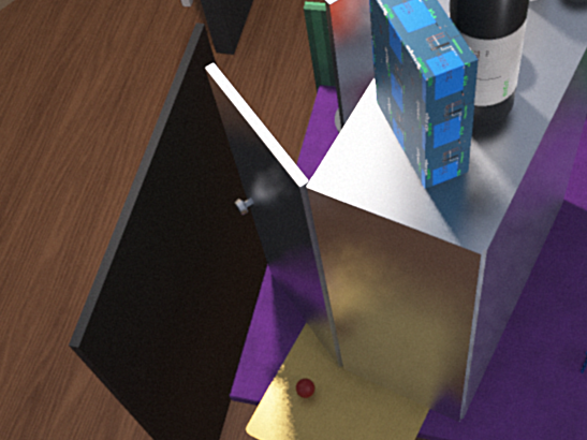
For this image, is the ball at 305,387 less than 100cm away from the camera? (yes/no)
No

For this image, is the box at 423,77 less than 49cm away from the camera? (yes/no)
No

For this image, is the spot at pixel 377,322 less than 200cm away from the camera? (yes/no)
Yes

For this image, is the spot at pixel 336,176 less than 200cm away from the camera? (yes/no)
Yes

For this image, is the spot at pixel 554,35 less than 220cm away from the camera? (yes/no)
Yes

For this image, is the spot at pixel 479,372 less than 200cm away from the camera? (yes/no)
Yes

How much is the distance from the spot at pixel 554,35 to the box at 423,77? Report lengths in centimeters.
35.8cm

